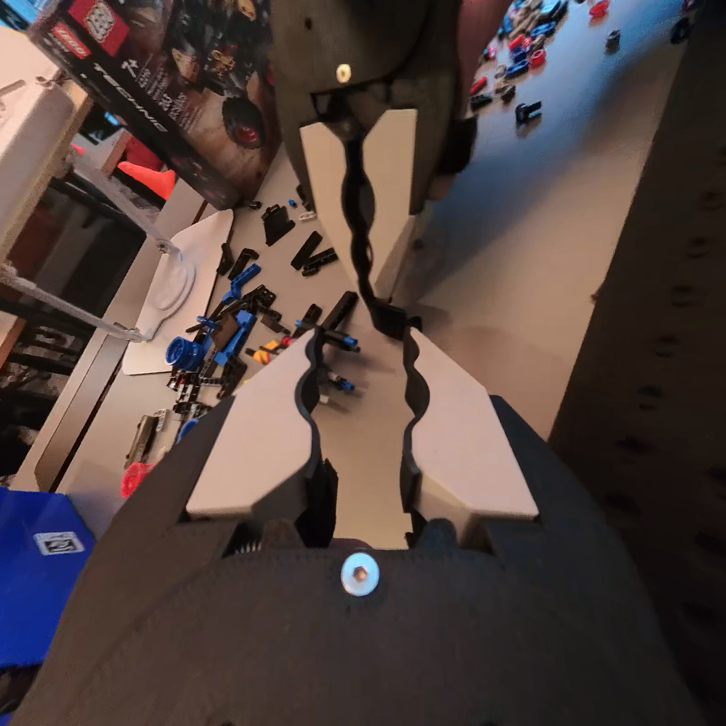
1. Quick one: depth of the blue bin at (35, 550)?
1. 26.6 centimetres 2. 15.6 centimetres
1. 26.6 centimetres
2. Could you check which is nearer to the camera, the assembly at (338, 342) or pixel (523, 337)?
1. pixel (523, 337) 2. the assembly at (338, 342)
1. pixel (523, 337)
3. please estimate depth for pixel (680, 472)
1. 10.4 centimetres 2. 19.2 centimetres
1. 10.4 centimetres
4. Estimate the camera's range to the lego box at (165, 98).
1. 39.9 centimetres 2. 79.5 centimetres 3. 28.2 centimetres 4. 56.3 centimetres
3. 28.2 centimetres
5. Which lies at the greater depth: pixel (247, 121) or pixel (77, 237)?
1. pixel (247, 121) 2. pixel (77, 237)
2. pixel (77, 237)
6. How far does pixel (509, 83) lie from the point of view of this shot?
1. 22.7 centimetres 2. 10.7 centimetres
1. 22.7 centimetres
7. Tell me: pixel (698, 703) or pixel (513, 143), which is nearer the camera?
1. pixel (513, 143) 2. pixel (698, 703)
2. pixel (698, 703)
8. Compute the norm of the vector from the blue bin at (35, 550) to pixel (523, 337).
1. 26.5 centimetres 2. 42.4 centimetres 3. 109.0 centimetres 4. 68.0 centimetres
2. 42.4 centimetres
